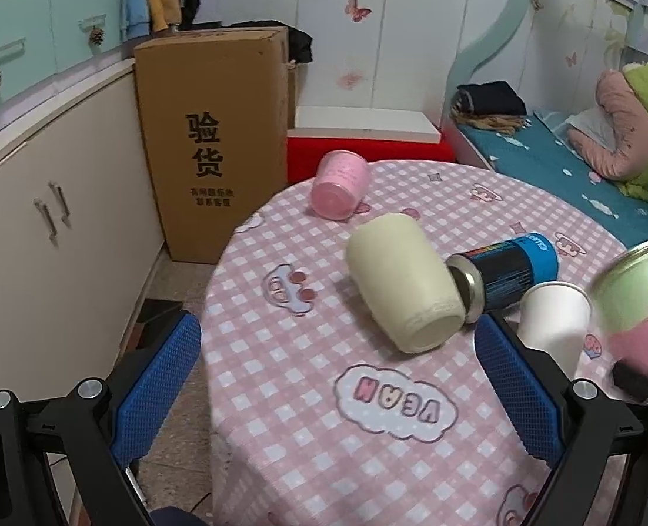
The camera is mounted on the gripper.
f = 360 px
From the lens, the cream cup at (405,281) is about 26.3 centimeters away.
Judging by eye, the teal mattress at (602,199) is 103.3 centimeters from the camera.
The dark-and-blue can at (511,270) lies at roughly 28.0 centimeters from the camera.
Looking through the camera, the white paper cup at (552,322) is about 23.8 centimeters away.
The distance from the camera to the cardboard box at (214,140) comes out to 99.8 centimeters.
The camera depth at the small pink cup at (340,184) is 39.0 centimeters.
